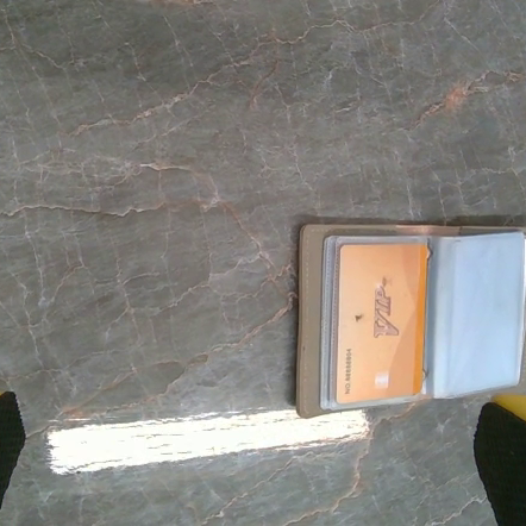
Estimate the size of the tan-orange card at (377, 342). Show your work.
Actual size: about 8.6 cm
Edges: (375, 399), (383, 243)
Size in pixels = sqrt((383 - 375)^2 + (399 - 243)^2) = 156 px
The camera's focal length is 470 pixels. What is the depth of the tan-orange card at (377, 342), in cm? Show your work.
Depth = focal length * actual size / size in pixels = 470 * 8.6 / 156 = 25.9 cm
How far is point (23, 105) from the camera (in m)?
0.21
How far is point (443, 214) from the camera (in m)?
0.28
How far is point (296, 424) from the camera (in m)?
0.26
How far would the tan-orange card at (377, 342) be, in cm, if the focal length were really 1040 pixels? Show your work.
Depth = focal length * actual size / size in pixels = 1040 * 8.6 / 156 = 57.3 cm
